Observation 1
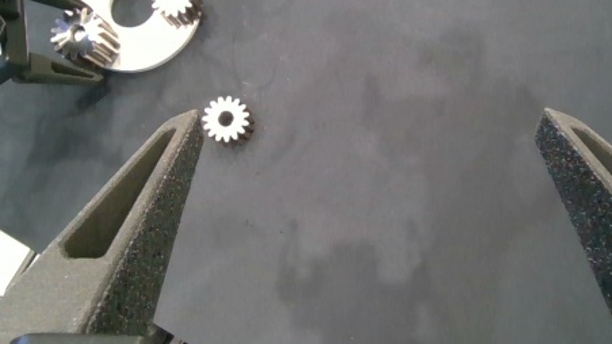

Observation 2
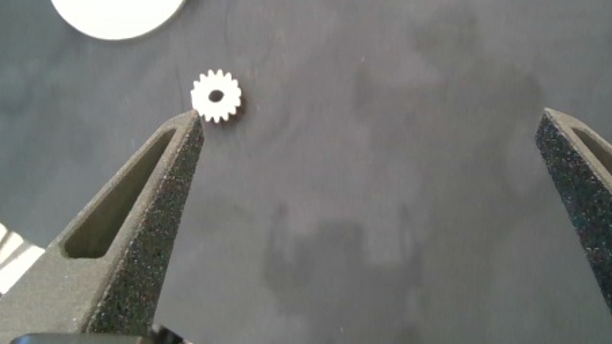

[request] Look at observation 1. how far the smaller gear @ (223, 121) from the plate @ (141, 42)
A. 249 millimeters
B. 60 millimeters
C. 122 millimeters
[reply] C
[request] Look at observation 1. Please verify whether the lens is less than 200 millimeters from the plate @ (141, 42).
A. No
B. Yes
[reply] A
